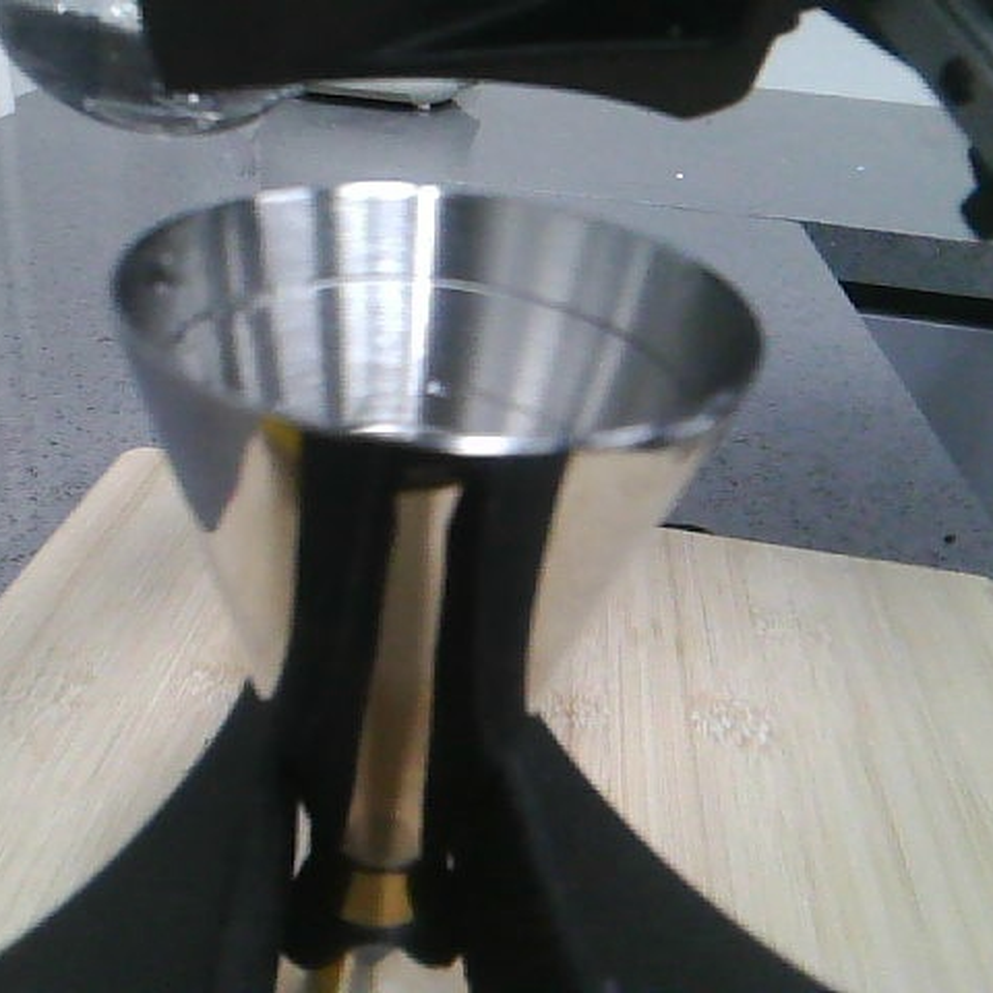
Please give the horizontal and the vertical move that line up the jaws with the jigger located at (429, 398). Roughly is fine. Right by 4 mm / up by 44 mm
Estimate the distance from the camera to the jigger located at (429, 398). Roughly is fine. 94 mm
